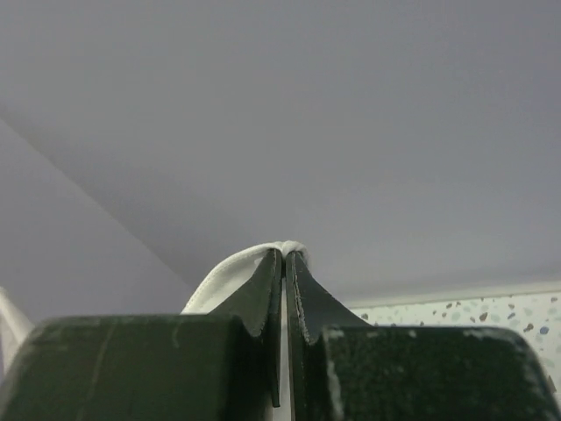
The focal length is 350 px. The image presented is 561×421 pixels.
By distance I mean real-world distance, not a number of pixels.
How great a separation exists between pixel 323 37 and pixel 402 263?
0.469m

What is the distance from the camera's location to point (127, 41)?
0.523 meters

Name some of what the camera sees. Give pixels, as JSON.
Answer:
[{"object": "white hem", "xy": [223, 275]}]

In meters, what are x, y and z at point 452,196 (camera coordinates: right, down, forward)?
(0.273, -0.031, 0.568)

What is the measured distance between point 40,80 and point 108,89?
0.146 metres

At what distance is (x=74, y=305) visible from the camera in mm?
816

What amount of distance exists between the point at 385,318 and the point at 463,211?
0.314 m

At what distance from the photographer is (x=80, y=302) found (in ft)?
2.712

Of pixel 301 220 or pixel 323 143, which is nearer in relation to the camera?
pixel 323 143

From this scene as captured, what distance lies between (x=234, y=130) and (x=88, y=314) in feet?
1.993

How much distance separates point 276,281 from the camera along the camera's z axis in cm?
10.7

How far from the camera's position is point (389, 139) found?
525 mm

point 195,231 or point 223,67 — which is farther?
point 195,231

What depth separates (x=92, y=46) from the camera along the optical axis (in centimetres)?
54.6

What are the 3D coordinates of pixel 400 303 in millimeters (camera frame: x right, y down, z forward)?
(256, 198, 781)

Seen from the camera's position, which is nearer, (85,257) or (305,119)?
(305,119)

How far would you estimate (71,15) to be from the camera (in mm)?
517

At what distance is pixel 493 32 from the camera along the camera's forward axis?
1.286ft
